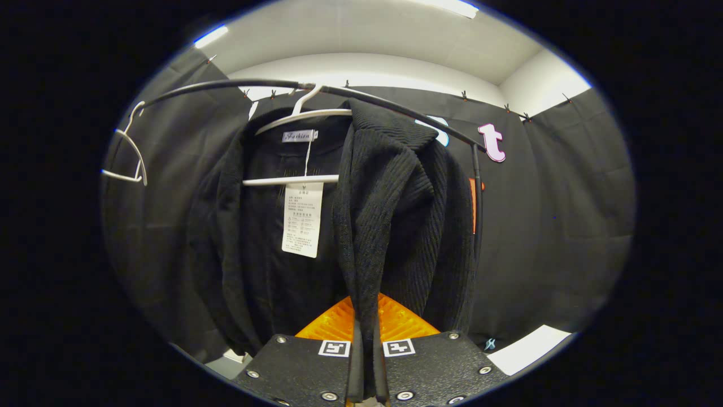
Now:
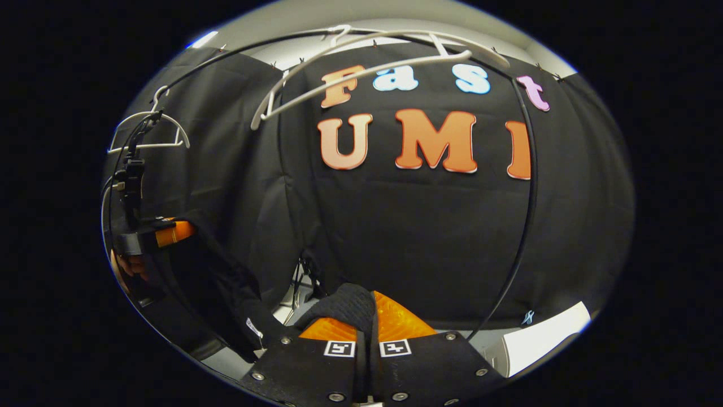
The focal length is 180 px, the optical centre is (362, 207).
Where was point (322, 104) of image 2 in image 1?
hidden
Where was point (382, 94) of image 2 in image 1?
hidden
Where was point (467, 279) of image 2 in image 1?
hidden
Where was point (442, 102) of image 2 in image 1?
hidden
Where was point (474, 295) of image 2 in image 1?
hidden
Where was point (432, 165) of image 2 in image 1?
hidden
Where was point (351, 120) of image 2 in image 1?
hidden
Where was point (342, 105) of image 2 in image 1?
hidden
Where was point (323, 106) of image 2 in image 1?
hidden
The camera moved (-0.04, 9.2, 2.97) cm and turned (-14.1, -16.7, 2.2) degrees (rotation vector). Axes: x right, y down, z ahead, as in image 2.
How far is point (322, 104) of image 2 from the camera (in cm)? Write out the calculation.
Same point in image 1: hidden, so can't triangulate
Depth by eye ≈ 92.4 cm
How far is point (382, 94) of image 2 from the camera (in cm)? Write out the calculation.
Same point in image 1: hidden, so can't triangulate
Depth by eye ≈ 77.6 cm
